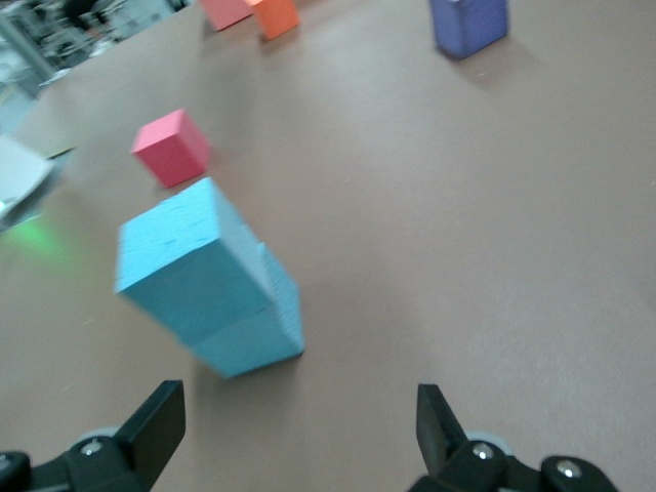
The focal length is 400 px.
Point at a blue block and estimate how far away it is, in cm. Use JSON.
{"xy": [268, 337], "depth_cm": 26.1}
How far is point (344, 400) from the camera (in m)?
0.25
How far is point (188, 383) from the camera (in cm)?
29.7
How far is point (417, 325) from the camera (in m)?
0.26
